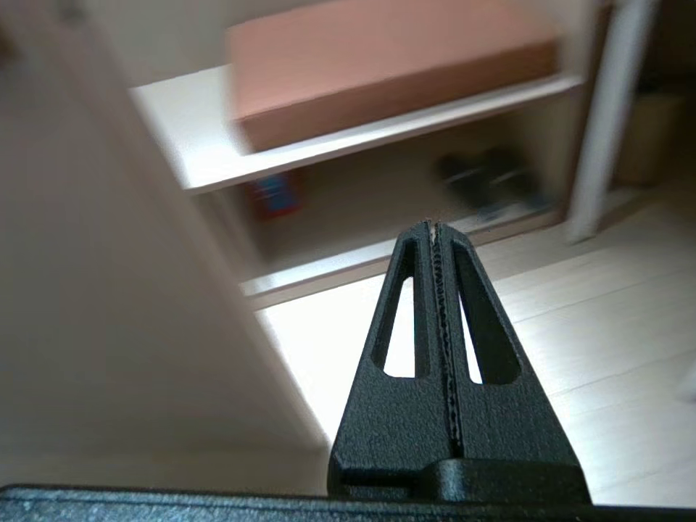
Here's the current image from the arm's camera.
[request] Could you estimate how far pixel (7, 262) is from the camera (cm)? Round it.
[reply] 54 centimeters
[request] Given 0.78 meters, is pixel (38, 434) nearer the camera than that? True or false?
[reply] False
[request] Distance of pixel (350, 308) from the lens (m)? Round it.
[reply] 1.19 meters
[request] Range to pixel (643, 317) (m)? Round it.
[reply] 1.01 meters
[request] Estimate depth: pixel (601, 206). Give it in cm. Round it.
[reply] 121 centimeters
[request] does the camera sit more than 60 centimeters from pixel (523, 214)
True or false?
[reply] True
